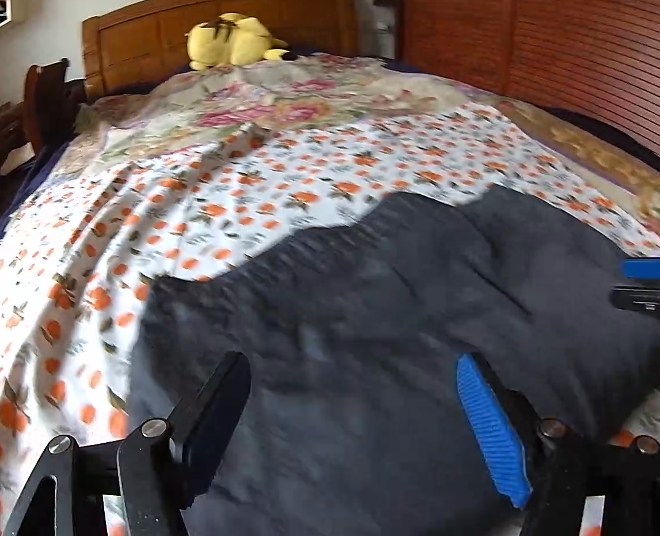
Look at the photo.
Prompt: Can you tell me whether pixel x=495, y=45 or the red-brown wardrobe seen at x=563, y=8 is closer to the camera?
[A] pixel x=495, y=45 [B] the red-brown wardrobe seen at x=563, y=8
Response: [B] the red-brown wardrobe seen at x=563, y=8

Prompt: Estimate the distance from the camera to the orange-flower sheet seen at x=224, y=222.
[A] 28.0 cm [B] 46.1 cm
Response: [B] 46.1 cm

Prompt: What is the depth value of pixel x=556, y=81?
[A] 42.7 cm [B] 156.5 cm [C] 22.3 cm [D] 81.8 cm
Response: [D] 81.8 cm

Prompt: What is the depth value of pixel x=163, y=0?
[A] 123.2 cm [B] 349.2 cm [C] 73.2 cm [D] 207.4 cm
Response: [A] 123.2 cm

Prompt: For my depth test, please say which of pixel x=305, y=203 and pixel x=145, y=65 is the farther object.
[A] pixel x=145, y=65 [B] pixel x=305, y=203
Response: [A] pixel x=145, y=65

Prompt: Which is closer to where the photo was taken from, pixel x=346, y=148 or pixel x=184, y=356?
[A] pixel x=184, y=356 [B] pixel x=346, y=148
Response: [A] pixel x=184, y=356

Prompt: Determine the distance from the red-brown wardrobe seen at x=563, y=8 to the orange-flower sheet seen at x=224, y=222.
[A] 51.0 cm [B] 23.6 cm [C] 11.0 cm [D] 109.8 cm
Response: [D] 109.8 cm

